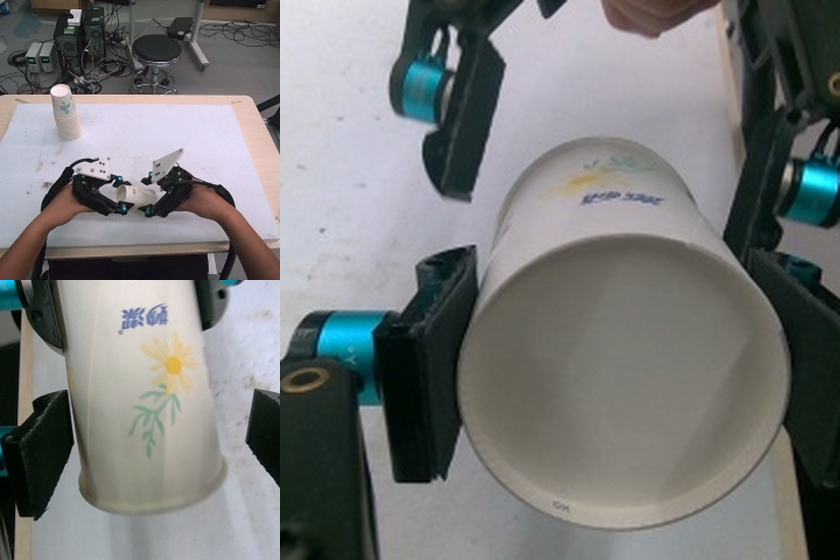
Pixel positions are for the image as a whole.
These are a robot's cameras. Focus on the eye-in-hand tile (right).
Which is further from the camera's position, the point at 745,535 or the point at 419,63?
the point at 745,535

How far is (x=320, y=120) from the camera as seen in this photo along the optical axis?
274 millimetres

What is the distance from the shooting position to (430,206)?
0.245 metres

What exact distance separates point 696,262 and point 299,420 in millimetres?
57

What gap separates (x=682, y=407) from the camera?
0.082 metres

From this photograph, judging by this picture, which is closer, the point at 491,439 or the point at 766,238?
the point at 491,439

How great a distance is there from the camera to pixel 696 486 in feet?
0.283

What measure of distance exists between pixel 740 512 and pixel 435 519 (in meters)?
0.105

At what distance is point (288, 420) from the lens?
6.1 cm

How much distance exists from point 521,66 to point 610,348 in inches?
11.57

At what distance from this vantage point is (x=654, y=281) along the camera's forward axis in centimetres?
7.6

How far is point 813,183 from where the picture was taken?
0.119m

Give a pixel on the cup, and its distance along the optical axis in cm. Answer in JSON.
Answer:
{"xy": [621, 386], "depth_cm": 8.2}

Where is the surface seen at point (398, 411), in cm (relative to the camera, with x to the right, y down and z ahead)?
(-2.5, 2.0, 7.7)

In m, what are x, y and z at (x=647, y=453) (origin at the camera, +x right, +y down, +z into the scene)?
(0.015, 0.029, 0.085)

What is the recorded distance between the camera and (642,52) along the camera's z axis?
0.361 m

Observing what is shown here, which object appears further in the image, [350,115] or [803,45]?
[350,115]

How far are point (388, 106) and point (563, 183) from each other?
0.227 m
